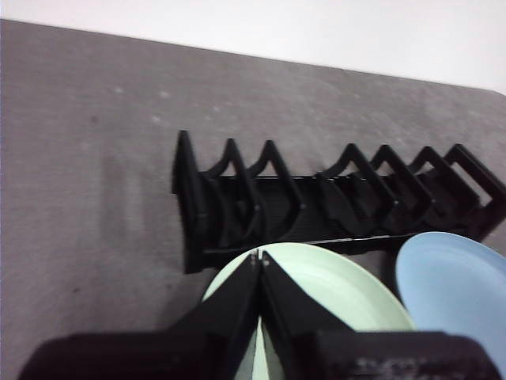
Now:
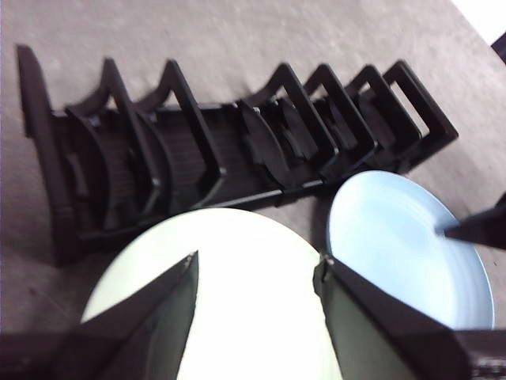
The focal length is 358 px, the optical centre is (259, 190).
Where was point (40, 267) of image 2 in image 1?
[175, 272]
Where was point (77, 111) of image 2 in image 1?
[206, 174]
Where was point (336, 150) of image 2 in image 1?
[396, 202]
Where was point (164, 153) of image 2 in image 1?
[262, 199]
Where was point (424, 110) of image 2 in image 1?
[483, 182]
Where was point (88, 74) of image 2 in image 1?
[212, 158]
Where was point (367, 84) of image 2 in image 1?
[429, 164]
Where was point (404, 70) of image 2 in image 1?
[463, 152]
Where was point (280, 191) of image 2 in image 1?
[350, 239]
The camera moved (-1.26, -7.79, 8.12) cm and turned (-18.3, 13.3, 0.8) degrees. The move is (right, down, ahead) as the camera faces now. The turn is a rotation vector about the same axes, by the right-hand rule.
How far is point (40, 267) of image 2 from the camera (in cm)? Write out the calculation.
Match in image 1: (175, 272)
Lens distortion: small
With the camera's turn undone = (175, 272) rotated by (18.3, -13.3, -0.8) degrees = (83, 159)
Parallax in y = 159 - 267 = -108 px
Pixels from centre = 159 - 190 = -31 px
Depth = (focal length × move down - pixels from centre × move ahead) / parallax = (358 × (-7.79) - (-31) × 8.12) / (-108) = (-2788.82 - (-251.72)) / (-108) = -2537.1 / (-108) = 23.5 cm
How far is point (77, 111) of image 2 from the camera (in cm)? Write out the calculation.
Match in image 1: (206, 174)
Lens distortion: small
With the camera's turn undone = (206, 174) rotated by (18.3, -13.3, -0.8) degrees = (107, 49)
Parallax in y = 49 - 111 = -62 px
Pixels from centre = 49 - 190 = -141 px
Depth = (focal length × move down - pixels from centre × move ahead) / parallax = (358 × (-7.79) - (-141) × 8.12) / (-62) = (-2788.82 - (-1144.92)) / (-62) = -1643.9 / (-62) = 26.5 cm
